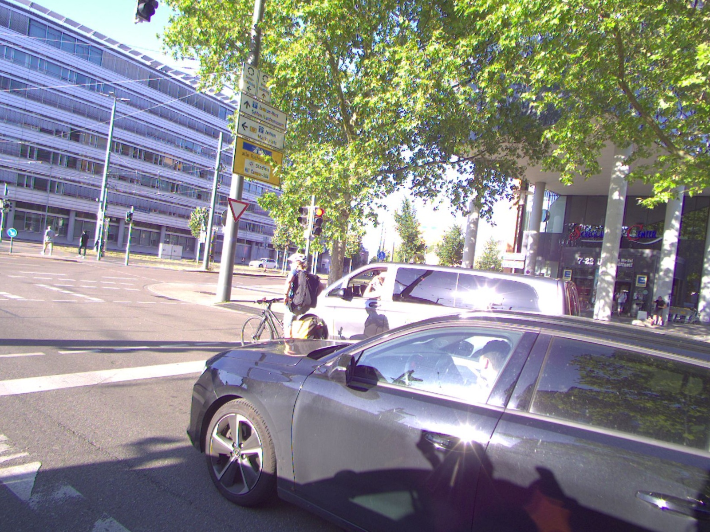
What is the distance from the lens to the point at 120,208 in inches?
2352

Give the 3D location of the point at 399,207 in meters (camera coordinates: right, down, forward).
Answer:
(4.02, -5.05, 39.36)

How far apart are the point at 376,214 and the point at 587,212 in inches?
1213

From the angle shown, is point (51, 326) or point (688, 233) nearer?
point (51, 326)

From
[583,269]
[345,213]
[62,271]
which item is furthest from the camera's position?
[583,269]

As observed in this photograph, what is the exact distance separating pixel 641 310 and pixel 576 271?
25.8ft

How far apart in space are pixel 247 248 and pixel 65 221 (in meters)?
29.2

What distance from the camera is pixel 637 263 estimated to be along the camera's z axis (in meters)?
30.4

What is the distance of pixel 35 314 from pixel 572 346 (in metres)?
9.71

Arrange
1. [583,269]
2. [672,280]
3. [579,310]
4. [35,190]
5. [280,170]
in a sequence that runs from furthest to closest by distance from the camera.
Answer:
[35,190], [583,269], [672,280], [280,170], [579,310]

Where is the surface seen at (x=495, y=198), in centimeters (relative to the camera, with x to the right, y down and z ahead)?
(724, -334, 2238)

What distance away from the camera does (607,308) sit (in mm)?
22375

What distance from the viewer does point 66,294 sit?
40.2ft

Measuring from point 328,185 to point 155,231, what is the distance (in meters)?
56.5

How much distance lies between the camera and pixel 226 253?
75308 mm

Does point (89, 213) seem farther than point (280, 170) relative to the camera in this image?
Yes

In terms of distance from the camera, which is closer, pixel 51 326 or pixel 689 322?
pixel 51 326

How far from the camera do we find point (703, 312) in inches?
1218

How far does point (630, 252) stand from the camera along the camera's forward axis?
101 feet

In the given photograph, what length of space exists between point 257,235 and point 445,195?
66.1 meters

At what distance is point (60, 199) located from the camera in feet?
178

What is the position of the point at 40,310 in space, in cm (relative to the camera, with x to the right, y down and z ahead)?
(-639, 88, 906)

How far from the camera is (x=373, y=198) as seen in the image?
52.8ft
